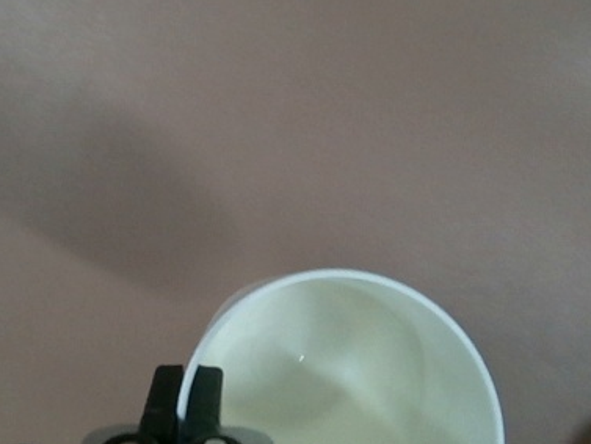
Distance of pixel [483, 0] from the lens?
Roughly 31.4 cm
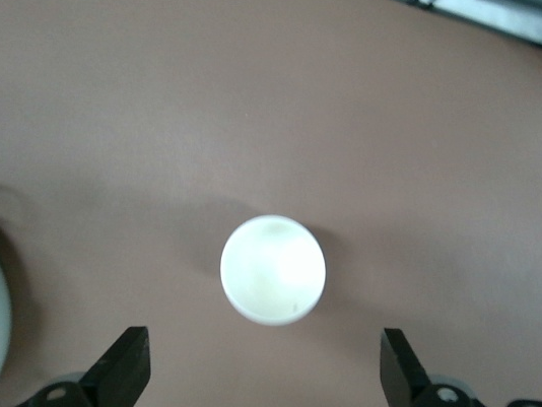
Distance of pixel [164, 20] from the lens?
Roughly 37.7 cm
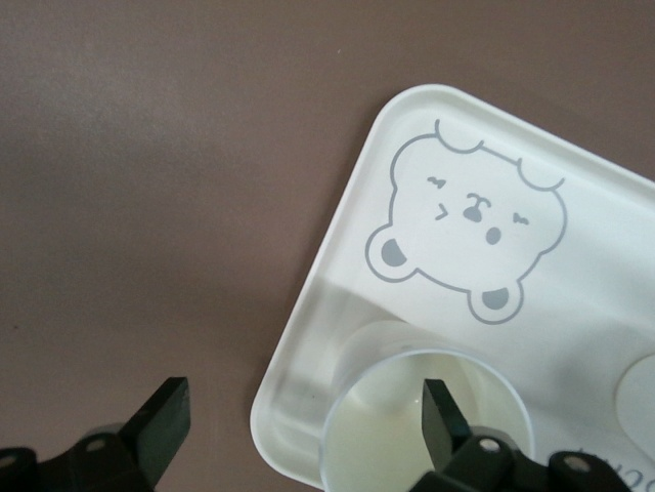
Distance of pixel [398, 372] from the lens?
Roughly 21.6 cm
